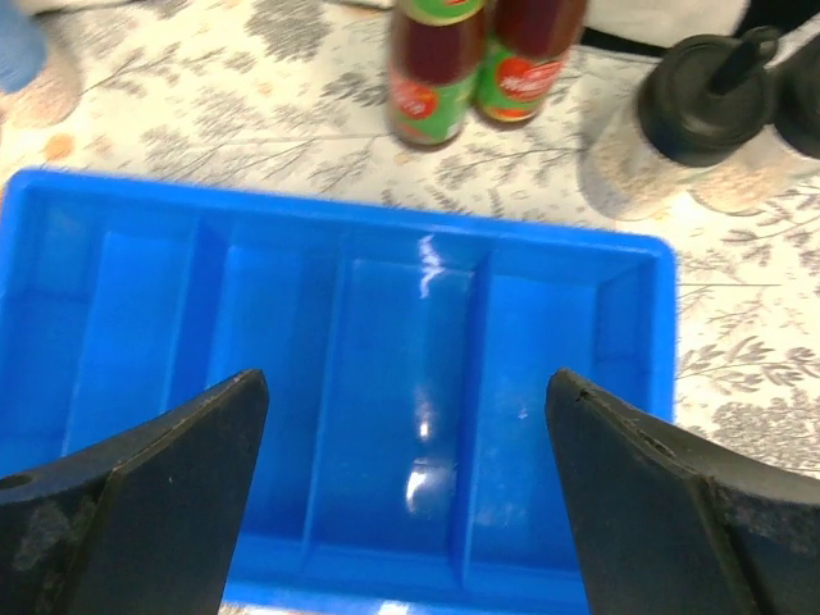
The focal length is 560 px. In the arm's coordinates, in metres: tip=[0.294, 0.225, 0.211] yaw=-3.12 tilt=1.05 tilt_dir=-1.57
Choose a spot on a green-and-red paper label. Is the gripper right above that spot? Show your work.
Green-and-red paper label: pixel (429, 108)
Going straight down, the gripper lands at: (401, 398)
Error right in the picture ≈ 0.018 m
Error up in the picture ≈ 0.163 m
Picture right, in the arm's axes = (cos(yaw), sin(yaw)) = (cos(-3.12), sin(-3.12)) = (-1.000, -0.022)
Picture up, in the arm's axes = (-sin(yaw), cos(yaw)) = (0.022, -1.000)
Move = error right × picture right + error up × picture up = 0.018 × (-1.000, -0.022) + 0.163 × (0.022, -1.000) = (-0.014, -0.163) m
Goal = tip + move = (0.294, 0.225) + (-0.014, -0.163) = (0.280, 0.062) m
Distance to move = √((-0.014)² + (-0.163)²) = 0.164 m
Lined up (within 0.02 m)? 0.164 ≥ 0.02, so no
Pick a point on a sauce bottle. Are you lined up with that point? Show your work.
Sauce bottle: pixel (538, 58)
Going straight down, the gripper lands at: (401, 398)
Error right in the picture ≈ 0.075 m
Error up in the picture ≈ 0.179 m
Picture right, in the arm's axes = (cos(yaw), sin(yaw)) = (cos(-3.12), sin(-3.12)) = (-1.000, -0.022)
Picture up, in the arm's axes = (-sin(yaw), cos(yaw)) = (0.022, -1.000)
Move = error right × picture right + error up × picture up = 0.075 × (-1.000, -0.022) + 0.179 × (0.022, -1.000) = (-0.071, -0.181) m
Goal = tip + move = (0.294, 0.225) + (-0.071, -0.181) = (0.223, 0.044) m
Distance to move = √((-0.071)² + (-0.181)²) = 0.194 m
Lined up (within 0.02 m)? 0.194 ≥ 0.02, so no
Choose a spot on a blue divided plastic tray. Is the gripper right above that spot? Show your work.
Blue divided plastic tray: pixel (410, 317)
Going straight down, the gripper lands at: (401, 398)
Error right in the picture ≈ 0.006 m
Error up in the picture ≈ 0.051 m
Picture right, in the arm's axes = (cos(yaw), sin(yaw)) = (cos(-3.12), sin(-3.12)) = (-1.000, -0.022)
Picture up, in the arm's axes = (-sin(yaw), cos(yaw)) = (0.022, -1.000)
Move = error right × picture right + error up × picture up = 0.006 × (-1.000, -0.022) + 0.051 × (0.022, -1.000) = (-0.005, -0.051) m
Goal = tip + move = (0.294, 0.225) + (-0.005, -0.051) = (0.289, 0.174) m
Distance to move = √((-0.005)² + (-0.051)²) = 0.051 m
Lined up (within 0.02 m)? 0.051 ≥ 0.02, so no
